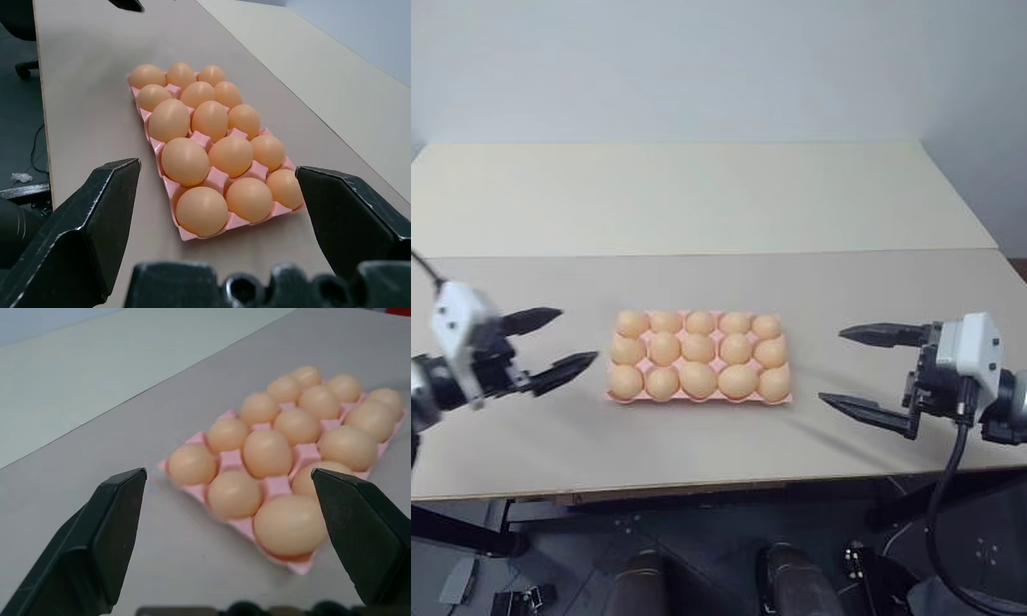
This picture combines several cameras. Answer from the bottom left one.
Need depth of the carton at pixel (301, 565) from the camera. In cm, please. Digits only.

14.8

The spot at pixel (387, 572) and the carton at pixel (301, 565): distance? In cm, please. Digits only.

9.2

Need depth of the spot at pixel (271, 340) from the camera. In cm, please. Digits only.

46.4

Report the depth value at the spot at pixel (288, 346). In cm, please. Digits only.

44.1

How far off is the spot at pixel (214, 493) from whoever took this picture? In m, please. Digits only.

0.172

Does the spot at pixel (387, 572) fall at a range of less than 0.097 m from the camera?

Yes

